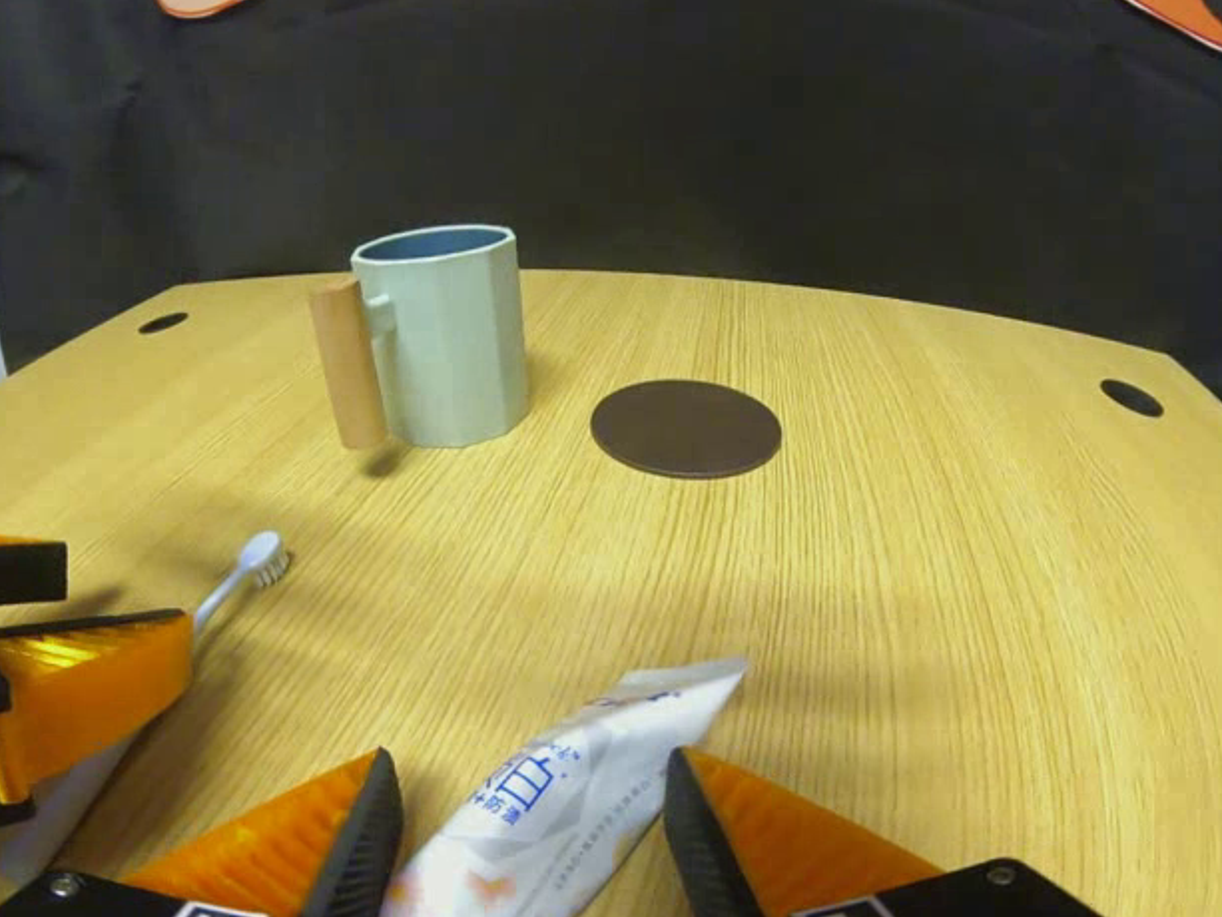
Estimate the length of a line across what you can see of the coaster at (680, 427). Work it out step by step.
Physical size ≈ 9.2 cm
Edge pixels: (591, 429), (780, 429)
Size in pixels = 780 − 591 = 189 px
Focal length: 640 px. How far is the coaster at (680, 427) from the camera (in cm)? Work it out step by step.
Distance from the camera = focal length × physical size / size in pixels = 640 × 9.2 / 189 = 31.2 cm
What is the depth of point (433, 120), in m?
0.461
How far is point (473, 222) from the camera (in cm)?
52.5
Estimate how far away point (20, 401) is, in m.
0.454
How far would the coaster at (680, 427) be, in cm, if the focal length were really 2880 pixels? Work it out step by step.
Distance from the camera = focal length × physical size / size in pixels = 2880 × 9.2 / 189 = 140.2 cm
